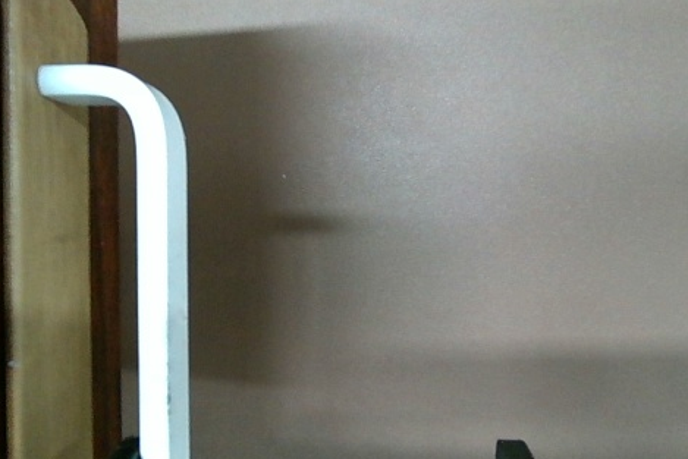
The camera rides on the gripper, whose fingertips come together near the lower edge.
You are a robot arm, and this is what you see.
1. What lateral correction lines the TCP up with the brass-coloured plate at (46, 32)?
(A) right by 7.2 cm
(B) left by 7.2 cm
(B)
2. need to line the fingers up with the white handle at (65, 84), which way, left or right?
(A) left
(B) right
(A)
